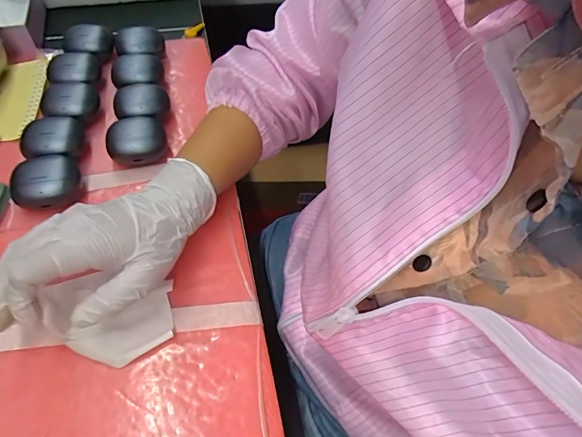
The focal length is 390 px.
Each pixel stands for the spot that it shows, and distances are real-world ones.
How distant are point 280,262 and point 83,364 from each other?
254 mm

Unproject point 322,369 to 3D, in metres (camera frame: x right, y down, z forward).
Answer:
(0.026, 0.125, 0.329)

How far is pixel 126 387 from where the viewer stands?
27.1 centimetres

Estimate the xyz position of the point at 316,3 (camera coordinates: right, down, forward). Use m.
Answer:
(0.020, -0.173, 0.310)

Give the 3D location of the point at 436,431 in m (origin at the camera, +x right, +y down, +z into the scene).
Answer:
(0.073, 0.108, 0.204)

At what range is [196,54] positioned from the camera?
0.494m

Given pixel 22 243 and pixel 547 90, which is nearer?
pixel 547 90

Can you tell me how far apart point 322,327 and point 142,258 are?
127 millimetres

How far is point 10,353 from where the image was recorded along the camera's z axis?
0.275 metres

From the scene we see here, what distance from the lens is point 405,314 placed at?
0.220m

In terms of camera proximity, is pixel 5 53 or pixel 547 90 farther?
pixel 5 53

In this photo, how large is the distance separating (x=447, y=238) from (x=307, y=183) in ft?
1.469

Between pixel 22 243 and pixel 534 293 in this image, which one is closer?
pixel 534 293

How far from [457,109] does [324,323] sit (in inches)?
5.82

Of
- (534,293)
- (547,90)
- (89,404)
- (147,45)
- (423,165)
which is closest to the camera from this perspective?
(547,90)

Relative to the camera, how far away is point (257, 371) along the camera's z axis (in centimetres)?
29.0

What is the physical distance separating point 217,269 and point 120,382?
10.9 cm

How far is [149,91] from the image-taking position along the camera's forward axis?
402 millimetres

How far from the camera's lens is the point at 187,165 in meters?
0.307

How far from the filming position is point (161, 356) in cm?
28.6

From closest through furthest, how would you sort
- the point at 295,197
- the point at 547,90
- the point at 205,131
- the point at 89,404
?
1. the point at 547,90
2. the point at 89,404
3. the point at 205,131
4. the point at 295,197

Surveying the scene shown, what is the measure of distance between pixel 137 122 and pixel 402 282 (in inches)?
11.42

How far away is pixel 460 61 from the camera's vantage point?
20.9 centimetres
